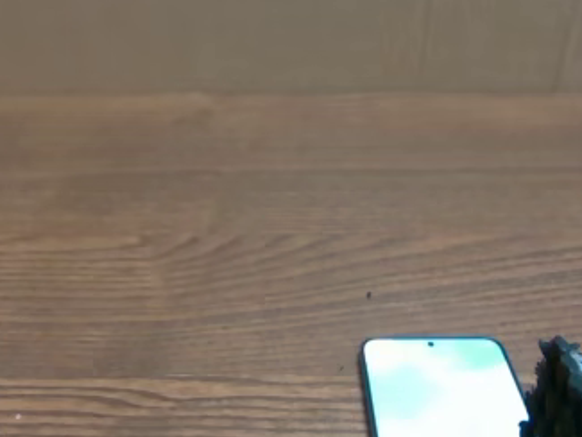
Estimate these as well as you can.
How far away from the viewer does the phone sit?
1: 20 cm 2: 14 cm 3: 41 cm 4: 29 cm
4
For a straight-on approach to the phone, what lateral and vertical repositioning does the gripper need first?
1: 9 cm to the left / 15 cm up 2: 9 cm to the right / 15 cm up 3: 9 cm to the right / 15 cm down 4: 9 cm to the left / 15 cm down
3
